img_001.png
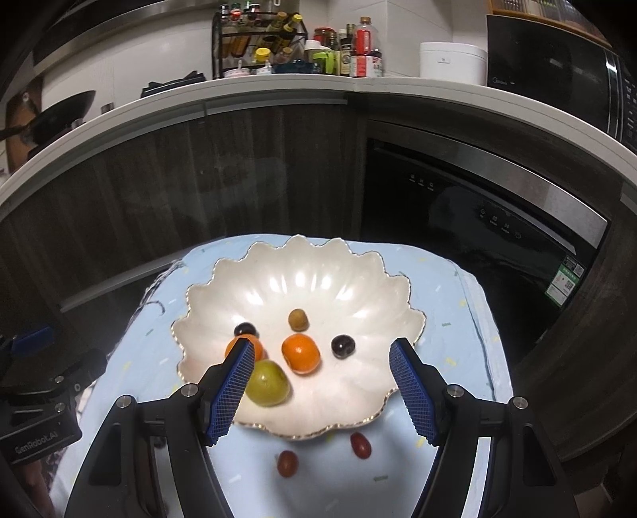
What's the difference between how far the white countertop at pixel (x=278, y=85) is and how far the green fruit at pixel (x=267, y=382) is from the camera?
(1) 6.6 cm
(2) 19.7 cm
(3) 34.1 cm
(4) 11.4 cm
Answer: 2
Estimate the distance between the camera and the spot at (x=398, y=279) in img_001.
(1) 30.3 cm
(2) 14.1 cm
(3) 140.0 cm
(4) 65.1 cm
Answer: 1
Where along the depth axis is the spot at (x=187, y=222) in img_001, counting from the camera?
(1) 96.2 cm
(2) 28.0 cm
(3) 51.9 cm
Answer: 3
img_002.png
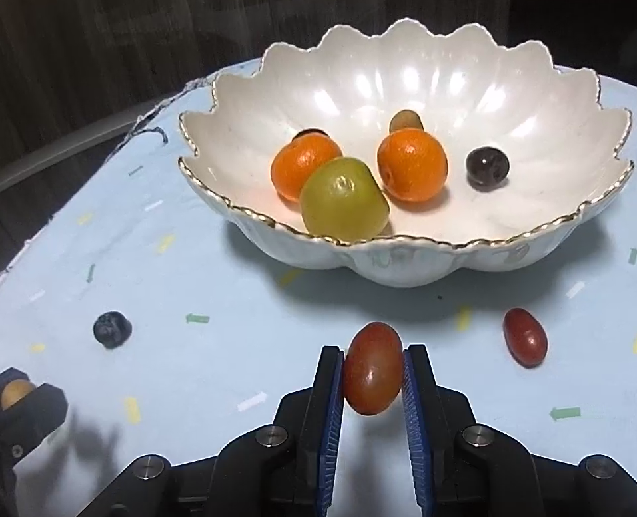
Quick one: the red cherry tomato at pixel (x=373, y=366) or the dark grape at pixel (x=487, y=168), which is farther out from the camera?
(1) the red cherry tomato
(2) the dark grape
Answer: 2
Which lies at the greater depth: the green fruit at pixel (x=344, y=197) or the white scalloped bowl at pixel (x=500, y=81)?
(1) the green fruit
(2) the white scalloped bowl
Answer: 2
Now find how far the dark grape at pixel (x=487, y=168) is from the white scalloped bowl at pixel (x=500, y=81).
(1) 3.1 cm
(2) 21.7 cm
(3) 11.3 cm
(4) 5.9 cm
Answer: 3
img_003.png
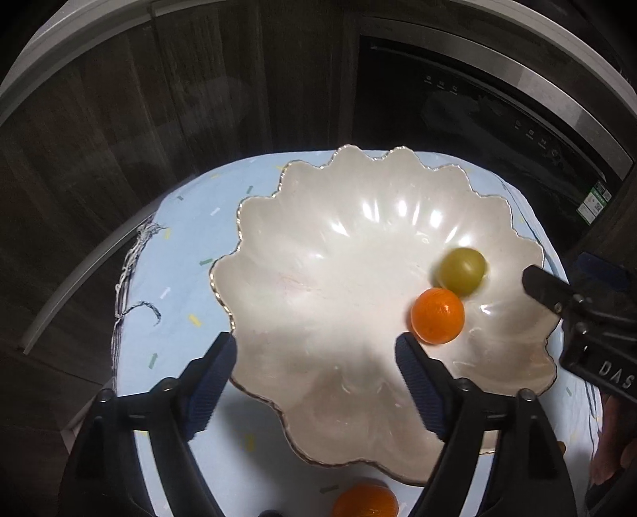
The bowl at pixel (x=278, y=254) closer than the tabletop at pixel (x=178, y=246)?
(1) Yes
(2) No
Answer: 1
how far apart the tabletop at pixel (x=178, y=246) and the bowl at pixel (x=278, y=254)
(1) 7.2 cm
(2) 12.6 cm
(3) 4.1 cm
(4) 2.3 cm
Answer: 2
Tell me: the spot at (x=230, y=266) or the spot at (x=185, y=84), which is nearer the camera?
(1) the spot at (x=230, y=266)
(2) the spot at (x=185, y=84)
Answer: 1
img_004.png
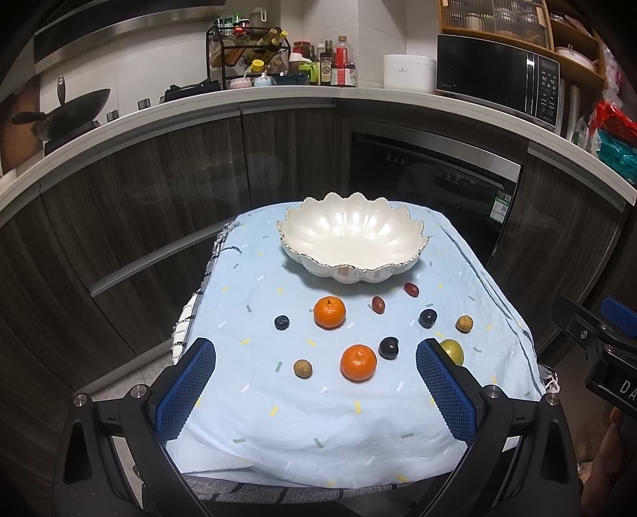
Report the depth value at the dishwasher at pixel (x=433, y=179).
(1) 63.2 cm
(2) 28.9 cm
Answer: 1
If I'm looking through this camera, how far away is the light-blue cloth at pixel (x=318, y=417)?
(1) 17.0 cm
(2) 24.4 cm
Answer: 2
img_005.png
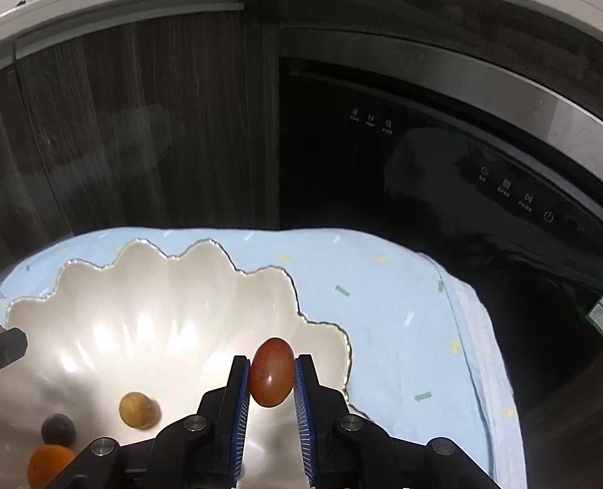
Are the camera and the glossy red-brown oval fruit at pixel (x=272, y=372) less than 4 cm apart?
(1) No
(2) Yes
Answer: 1
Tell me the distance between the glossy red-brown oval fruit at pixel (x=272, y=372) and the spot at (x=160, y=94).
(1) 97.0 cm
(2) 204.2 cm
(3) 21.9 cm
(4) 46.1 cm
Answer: 4
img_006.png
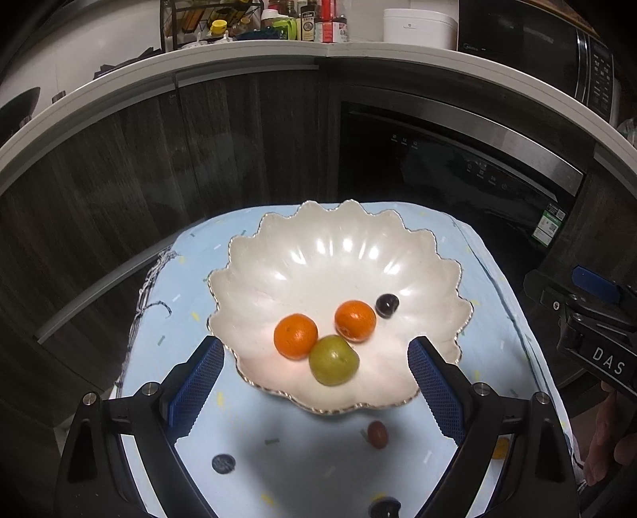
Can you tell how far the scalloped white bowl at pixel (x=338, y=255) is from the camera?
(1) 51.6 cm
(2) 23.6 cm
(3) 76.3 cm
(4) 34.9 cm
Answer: 4
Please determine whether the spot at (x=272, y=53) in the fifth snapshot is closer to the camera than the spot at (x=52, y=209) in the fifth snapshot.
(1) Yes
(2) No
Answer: 2
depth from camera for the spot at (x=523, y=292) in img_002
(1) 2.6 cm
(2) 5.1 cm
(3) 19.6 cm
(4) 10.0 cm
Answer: 3
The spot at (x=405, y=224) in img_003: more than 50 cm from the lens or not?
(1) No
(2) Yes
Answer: 1
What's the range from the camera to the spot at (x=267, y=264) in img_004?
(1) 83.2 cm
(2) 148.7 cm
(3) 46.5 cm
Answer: 3
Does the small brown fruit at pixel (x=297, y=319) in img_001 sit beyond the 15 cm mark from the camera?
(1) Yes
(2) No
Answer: 1
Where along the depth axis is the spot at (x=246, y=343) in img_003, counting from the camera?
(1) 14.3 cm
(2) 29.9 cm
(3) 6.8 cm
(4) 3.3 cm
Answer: 1
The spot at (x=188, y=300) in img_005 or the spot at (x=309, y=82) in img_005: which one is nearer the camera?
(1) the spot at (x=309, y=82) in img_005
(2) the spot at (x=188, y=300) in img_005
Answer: 2
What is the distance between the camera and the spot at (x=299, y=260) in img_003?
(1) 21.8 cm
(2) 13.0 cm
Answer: 1
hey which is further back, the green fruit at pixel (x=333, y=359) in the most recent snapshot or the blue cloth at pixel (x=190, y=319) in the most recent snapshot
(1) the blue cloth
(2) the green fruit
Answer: 1
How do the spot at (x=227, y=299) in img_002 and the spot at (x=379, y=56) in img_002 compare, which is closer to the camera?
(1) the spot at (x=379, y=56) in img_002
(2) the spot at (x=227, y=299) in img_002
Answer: 2
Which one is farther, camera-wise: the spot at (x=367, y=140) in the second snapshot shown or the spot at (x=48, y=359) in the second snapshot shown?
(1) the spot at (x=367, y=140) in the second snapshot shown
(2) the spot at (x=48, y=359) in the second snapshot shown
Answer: 1
